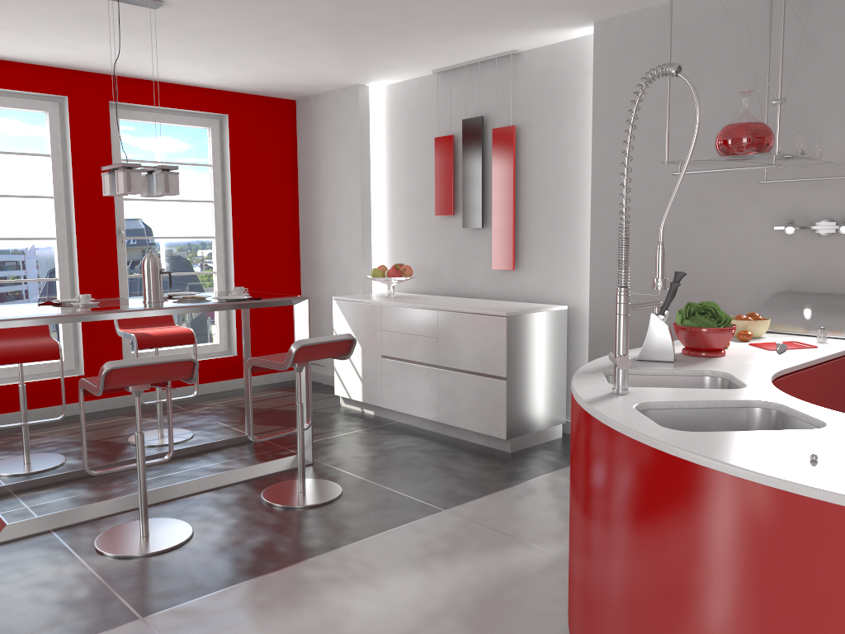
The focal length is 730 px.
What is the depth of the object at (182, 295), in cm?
441.1
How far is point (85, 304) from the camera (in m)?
3.82
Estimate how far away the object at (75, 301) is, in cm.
399.5
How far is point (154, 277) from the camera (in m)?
3.96
